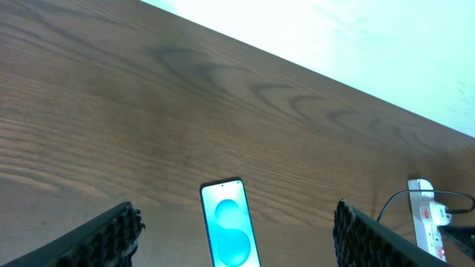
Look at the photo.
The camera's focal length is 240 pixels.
(1) from the fingertips, is the phone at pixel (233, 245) under 70 cm away
Write 1 for yes and 0 for no.
Solution: 1
